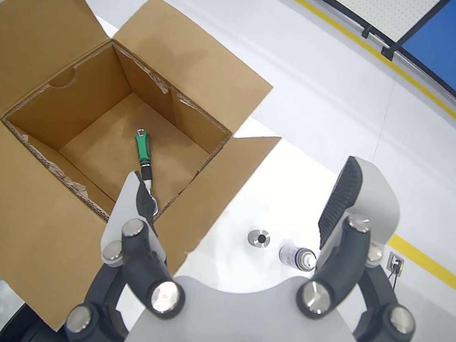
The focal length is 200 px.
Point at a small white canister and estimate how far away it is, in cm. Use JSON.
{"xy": [296, 255], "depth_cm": 40.8}
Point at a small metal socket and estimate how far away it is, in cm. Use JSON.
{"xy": [261, 238], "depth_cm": 42.9}
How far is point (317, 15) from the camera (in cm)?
193.0
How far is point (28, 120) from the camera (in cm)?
34.5
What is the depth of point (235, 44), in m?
1.560
